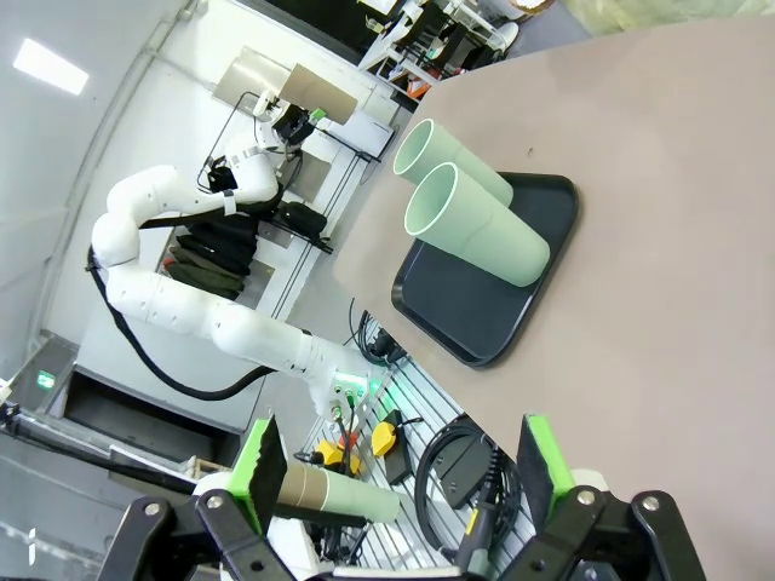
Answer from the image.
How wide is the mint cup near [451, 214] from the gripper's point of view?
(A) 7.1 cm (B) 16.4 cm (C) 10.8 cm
A
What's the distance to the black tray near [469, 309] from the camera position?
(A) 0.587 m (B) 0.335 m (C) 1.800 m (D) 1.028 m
A
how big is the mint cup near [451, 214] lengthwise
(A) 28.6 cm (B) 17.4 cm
B
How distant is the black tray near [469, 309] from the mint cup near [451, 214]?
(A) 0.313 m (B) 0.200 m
B
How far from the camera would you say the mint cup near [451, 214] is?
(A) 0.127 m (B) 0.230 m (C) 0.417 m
C
